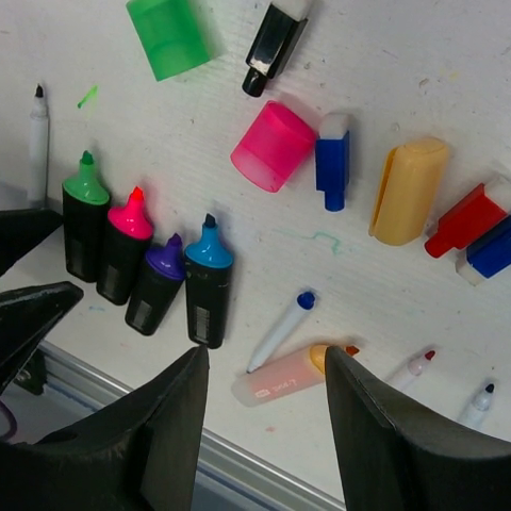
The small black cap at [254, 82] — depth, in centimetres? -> Estimated at 16.3 cm.
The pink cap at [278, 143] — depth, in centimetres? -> Estimated at 17.0 cm.
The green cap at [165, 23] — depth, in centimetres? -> Estimated at 16.1 cm.
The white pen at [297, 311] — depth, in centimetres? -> Estimated at 22.8 cm.
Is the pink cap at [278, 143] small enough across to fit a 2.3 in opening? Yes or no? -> yes
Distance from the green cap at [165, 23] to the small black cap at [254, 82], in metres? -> About 0.041 m, straight-line.
